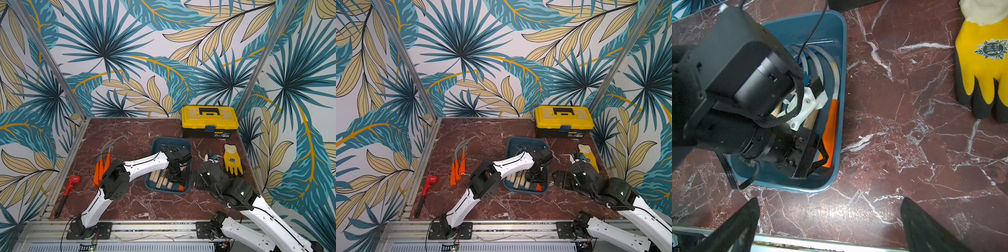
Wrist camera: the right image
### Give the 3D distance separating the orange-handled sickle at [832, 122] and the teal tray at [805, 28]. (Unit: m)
Looks like 0.230m.

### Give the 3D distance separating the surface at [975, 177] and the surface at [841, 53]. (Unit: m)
Looks like 0.359m.

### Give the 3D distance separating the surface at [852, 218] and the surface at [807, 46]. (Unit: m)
Looks like 0.402m.

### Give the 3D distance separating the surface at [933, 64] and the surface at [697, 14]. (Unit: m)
Looks like 0.839m.

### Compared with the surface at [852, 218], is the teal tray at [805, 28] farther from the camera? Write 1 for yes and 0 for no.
1

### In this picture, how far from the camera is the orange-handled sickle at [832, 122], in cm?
Somewhere near 32.2cm.

